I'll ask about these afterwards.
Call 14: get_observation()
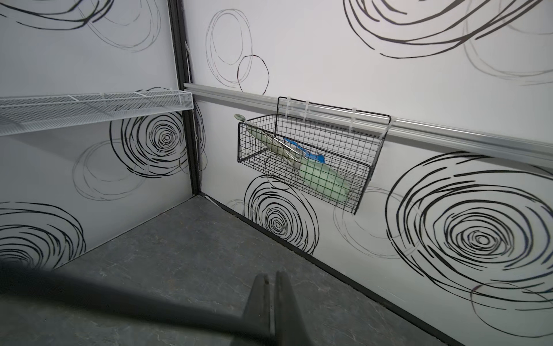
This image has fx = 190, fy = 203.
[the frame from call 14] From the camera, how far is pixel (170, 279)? About 20.3 in.
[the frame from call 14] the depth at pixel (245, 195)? Somewhere near 30.0 in.
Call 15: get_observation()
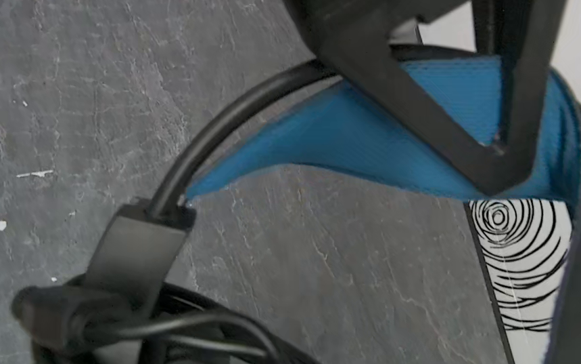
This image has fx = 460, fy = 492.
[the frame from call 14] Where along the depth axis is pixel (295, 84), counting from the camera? I'd say 19.7 in.
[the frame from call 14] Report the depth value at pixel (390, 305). Around 20.1 in.
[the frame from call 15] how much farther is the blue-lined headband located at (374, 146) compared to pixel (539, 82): Approximately 1.0 in.
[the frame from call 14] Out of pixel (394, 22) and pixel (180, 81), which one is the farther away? Pixel (180, 81) is farther.
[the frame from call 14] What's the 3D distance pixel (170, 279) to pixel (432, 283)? Close to 25.6 in.
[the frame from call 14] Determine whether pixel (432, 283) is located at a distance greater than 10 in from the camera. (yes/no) yes
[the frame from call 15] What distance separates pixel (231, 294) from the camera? 17.3 in, roughly.
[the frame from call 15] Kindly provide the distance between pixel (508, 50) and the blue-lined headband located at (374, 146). Somewhere around 1.8 in.
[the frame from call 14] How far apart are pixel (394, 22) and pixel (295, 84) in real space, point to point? I'd say 8.8 in.
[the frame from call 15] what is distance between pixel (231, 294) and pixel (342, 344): Approximately 5.3 in.
